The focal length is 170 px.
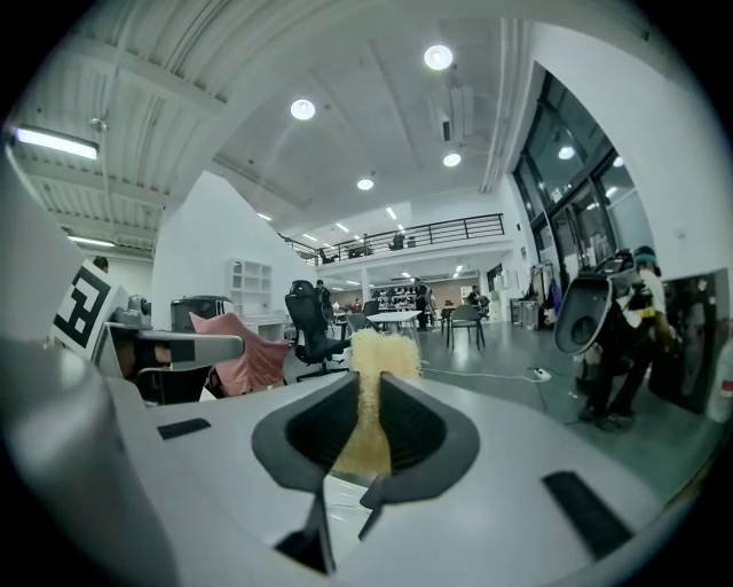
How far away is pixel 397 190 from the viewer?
4.96 meters

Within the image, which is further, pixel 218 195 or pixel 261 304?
pixel 261 304

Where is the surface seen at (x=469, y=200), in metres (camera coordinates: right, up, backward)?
(3.087, 2.807, -4.551)

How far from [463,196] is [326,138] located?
4236mm

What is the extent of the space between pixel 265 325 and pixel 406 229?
4768 millimetres

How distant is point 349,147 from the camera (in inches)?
141.03

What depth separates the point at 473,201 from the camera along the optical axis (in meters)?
4.50

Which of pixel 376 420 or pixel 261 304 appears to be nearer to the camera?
pixel 376 420

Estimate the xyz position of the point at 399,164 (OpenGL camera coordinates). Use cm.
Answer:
(81.9, 344.4, -406.6)

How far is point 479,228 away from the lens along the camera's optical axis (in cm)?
440.6

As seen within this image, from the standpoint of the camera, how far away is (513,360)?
171.1 centimetres

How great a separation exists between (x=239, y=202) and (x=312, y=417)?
13.219ft

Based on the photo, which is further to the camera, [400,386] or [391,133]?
[391,133]

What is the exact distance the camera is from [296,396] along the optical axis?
6.5 cm

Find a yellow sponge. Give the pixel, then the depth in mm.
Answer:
(377, 355), 116 mm

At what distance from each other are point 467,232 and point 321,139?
4.67 meters

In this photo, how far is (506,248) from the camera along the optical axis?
13.197ft

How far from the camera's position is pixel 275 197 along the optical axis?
4.86m
